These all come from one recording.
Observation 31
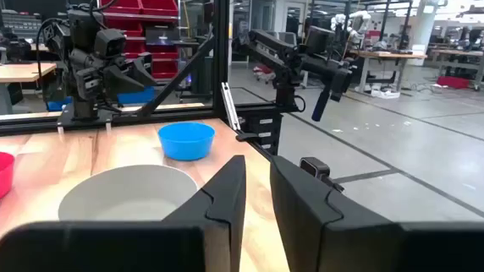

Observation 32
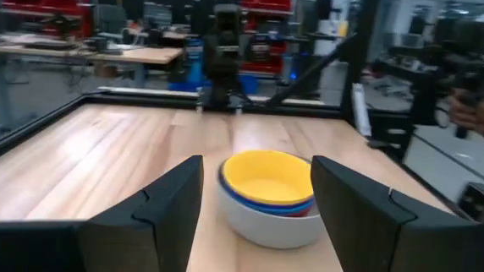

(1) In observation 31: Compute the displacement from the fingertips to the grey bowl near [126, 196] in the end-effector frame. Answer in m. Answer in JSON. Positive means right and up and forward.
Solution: {"right_m": -0.167, "up_m": -0.181, "forward_m": 0.239}
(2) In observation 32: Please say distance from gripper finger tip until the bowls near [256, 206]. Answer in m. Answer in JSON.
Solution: {"value_m": 0.201}
